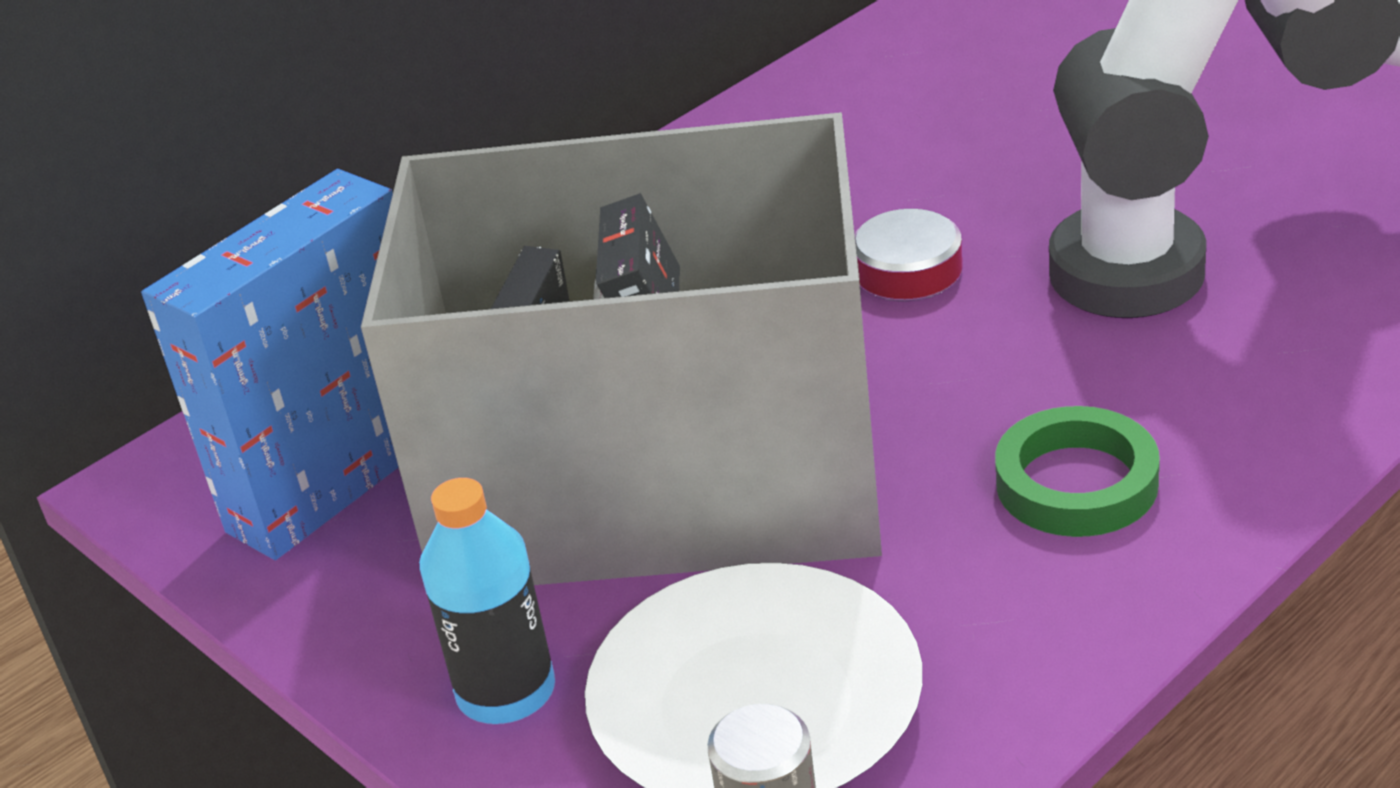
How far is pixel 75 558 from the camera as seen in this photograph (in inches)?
63.56

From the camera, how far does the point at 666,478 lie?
127.4cm

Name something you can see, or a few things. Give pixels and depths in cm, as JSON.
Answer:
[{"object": "bottle", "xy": [485, 608], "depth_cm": 117.5}, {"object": "plate", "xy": [752, 658], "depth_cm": 124.6}]

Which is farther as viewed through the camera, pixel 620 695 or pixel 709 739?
pixel 620 695

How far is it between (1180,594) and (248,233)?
64.9 centimetres

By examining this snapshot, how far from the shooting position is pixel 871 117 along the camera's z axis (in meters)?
1.766

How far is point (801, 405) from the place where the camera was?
4.060ft

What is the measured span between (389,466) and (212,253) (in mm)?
215

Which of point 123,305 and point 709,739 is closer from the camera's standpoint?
point 709,739

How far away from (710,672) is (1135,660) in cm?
26.0

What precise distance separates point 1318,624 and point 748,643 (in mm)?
1018

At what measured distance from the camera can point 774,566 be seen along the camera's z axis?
4.205 feet

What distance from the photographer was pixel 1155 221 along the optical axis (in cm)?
146.4

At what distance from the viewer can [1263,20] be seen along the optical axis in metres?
1.479

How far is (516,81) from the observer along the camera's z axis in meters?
1.758

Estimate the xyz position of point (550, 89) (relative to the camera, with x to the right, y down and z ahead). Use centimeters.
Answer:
(-13.4, -27.3, 179.1)

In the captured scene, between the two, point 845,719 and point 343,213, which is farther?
point 343,213

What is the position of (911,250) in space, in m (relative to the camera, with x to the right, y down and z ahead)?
(0.162, -0.110, 1.530)
